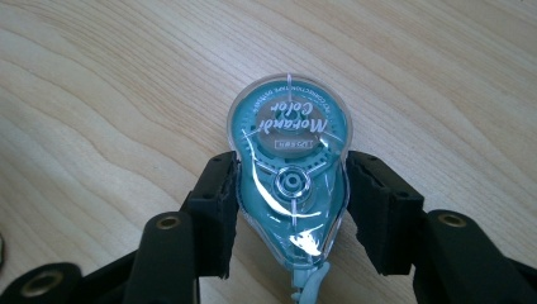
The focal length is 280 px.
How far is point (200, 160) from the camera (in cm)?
13.1
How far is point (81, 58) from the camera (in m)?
0.149
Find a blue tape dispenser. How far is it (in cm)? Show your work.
Pixel: (289, 128)
Edges: (290, 74), (290, 269)
Span in pixels = 269 − 74 = 195 px
Actual span ≈ 6.9 cm
Distance = focal length × actual span ÷ span in pixels = 280 × 6.9 ÷ 195 = 9.9 cm
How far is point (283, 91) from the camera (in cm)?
10.2
